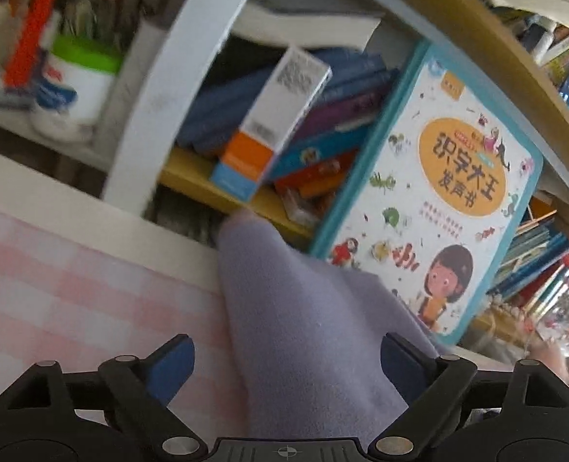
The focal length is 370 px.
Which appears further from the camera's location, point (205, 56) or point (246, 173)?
point (246, 173)

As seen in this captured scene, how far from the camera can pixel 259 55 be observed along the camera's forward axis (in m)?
0.311

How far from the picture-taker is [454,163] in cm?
34.8

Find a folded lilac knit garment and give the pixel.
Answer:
(303,329)

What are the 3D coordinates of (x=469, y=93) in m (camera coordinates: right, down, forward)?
(0.195, -0.149, 0.334)

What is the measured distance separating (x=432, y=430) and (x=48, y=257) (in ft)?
0.761

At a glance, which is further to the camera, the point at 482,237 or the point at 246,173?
the point at 482,237

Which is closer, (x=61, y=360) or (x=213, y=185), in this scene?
(x=61, y=360)

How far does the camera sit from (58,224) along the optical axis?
231mm

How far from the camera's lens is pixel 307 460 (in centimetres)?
5.5

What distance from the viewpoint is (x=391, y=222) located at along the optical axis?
0.344 metres

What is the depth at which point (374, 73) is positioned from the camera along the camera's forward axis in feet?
1.156

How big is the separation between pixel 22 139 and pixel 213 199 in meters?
0.221

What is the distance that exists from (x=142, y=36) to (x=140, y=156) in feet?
0.405

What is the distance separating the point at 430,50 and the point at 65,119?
0.365 metres

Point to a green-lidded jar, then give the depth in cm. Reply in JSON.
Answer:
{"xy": [78, 80], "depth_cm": 28.5}

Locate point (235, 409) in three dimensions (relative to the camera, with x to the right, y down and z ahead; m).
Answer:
(-0.028, 0.101, 0.189)

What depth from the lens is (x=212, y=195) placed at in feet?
1.053

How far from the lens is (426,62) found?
0.313 metres
